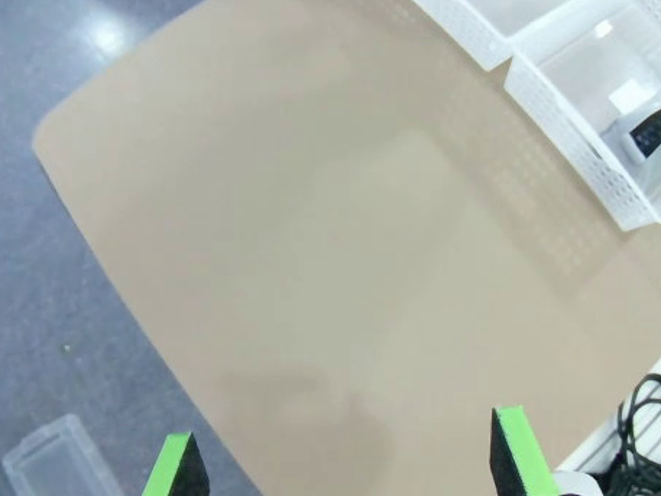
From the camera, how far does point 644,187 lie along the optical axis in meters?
0.484

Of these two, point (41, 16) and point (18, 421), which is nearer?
point (18, 421)

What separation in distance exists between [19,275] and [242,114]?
1263 millimetres

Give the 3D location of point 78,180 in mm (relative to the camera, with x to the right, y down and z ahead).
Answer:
(-254, -72, 489)

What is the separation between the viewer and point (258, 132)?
1.636 feet

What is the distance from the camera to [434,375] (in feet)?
1.466

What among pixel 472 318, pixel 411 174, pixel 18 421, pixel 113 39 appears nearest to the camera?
pixel 472 318

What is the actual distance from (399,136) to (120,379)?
1163 mm

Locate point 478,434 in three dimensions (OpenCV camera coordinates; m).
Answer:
(0.133, 0.164, 0.434)

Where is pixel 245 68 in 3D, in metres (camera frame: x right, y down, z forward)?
(-0.086, -0.185, 0.515)

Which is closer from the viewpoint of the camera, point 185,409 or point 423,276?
point 423,276

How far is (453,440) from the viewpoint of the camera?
43.4 centimetres

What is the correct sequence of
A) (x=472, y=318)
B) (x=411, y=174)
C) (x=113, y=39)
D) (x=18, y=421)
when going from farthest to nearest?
(x=113, y=39) → (x=18, y=421) → (x=411, y=174) → (x=472, y=318)

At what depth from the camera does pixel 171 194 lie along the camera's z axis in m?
0.484

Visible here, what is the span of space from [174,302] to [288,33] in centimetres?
30.1

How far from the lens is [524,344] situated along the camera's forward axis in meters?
0.453

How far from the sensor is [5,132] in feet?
4.963

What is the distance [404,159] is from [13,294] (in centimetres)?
138.6

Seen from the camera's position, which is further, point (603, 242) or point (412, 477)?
point (603, 242)

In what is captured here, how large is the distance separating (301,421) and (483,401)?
0.535 feet

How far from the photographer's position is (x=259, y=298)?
462mm

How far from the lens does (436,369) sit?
448 millimetres

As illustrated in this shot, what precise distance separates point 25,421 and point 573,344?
147.0cm
